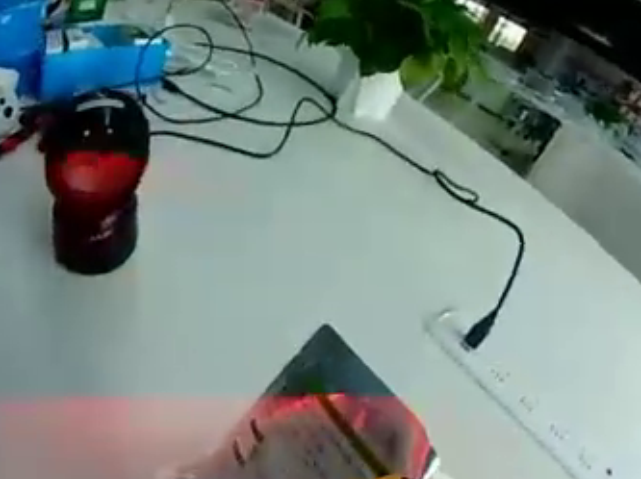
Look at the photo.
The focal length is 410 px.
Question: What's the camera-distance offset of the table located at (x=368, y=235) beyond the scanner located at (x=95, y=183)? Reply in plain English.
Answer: The additional distance from the camera to the table located at (x=368, y=235), beyond the scanner located at (x=95, y=183), is 0.191 m.

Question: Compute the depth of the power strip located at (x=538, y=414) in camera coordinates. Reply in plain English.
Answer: Relative to the camera, the power strip located at (x=538, y=414) sits at a depth of 0.315 m.

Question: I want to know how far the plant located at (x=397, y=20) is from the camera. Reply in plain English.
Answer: Looking through the camera, the plant located at (x=397, y=20) is about 0.607 m away.

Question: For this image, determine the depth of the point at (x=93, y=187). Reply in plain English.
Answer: The point at (x=93, y=187) has a depth from the camera of 0.273 m.

